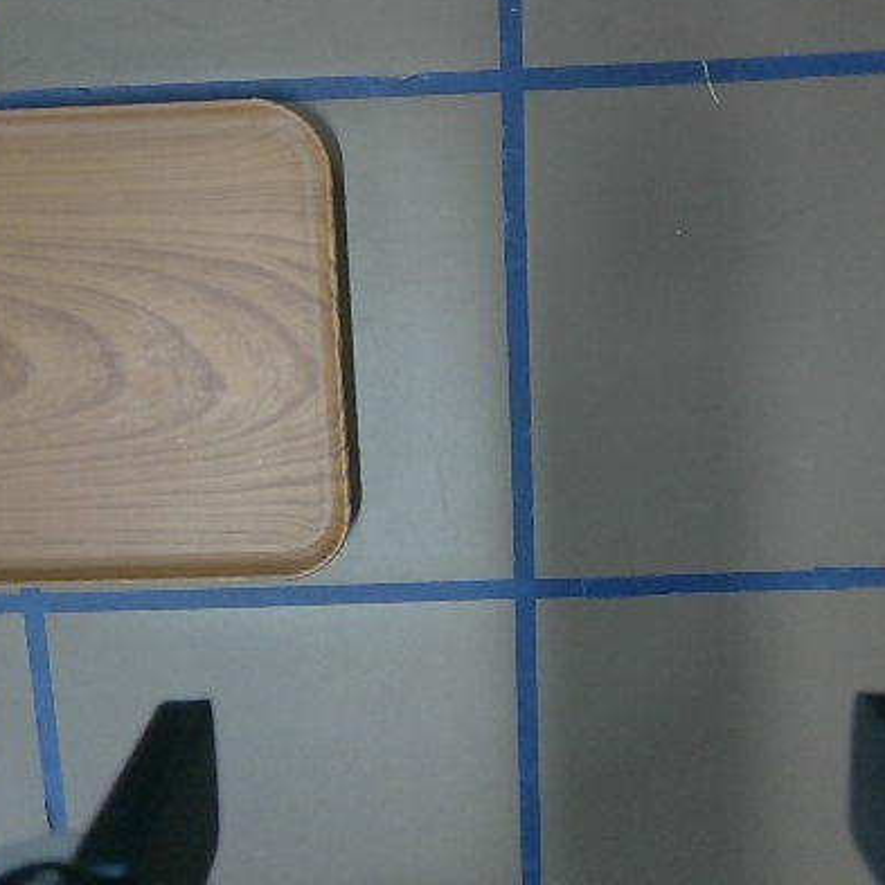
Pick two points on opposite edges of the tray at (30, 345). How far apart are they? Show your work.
Physical size ≈ 22.5 cm
Edge pixels: (28, 110), (37, 579)
Apparent size = sqrt((37 - 28)^2 + (579 - 110)^2) = 469 px
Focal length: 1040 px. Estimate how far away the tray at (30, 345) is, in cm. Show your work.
Distance = focal length * physical size / apparent size = 1040 * 22.5 / 469 = 49.9 cm
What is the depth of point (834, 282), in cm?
47.6
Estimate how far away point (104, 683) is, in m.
0.522
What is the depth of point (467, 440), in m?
0.494
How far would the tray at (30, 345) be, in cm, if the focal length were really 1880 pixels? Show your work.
Distance = focal length * physical size / apparent size = 1880 * 22.5 / 469 = 90.2 cm
